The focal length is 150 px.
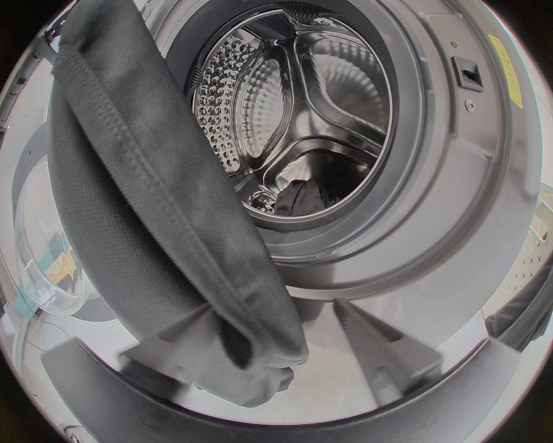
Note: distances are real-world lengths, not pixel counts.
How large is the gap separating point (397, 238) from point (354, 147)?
293 mm

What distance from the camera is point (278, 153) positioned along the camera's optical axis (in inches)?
16.21

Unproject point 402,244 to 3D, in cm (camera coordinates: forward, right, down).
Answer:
(10.0, 10.3, 1.9)

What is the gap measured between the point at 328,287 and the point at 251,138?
17.79 inches

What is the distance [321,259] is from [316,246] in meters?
0.017

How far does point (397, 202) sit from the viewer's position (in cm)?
8.7

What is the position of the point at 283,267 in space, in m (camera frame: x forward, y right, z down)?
(0.189, 0.009, 0.060)

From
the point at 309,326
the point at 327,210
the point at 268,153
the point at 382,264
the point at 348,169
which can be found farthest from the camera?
the point at 268,153

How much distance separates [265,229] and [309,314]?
156 mm

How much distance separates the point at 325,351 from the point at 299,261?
11.80 inches

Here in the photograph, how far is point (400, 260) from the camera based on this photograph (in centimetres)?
10.6

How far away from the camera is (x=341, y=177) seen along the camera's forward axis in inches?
14.57

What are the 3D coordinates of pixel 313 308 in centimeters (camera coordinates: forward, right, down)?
(19.9, 5.3, 12.9)

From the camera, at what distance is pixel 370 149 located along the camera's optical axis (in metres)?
0.293

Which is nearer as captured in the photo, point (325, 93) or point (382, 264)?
point (382, 264)

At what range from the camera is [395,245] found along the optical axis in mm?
103

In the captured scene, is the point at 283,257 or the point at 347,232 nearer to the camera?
the point at 347,232

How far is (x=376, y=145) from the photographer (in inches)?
11.06

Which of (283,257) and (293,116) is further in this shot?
(293,116)

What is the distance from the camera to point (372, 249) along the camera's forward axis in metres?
0.116

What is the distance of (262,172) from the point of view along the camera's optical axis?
47.3cm

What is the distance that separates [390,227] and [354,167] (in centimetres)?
30.0

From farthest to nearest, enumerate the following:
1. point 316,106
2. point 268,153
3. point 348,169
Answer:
point 268,153 → point 348,169 → point 316,106
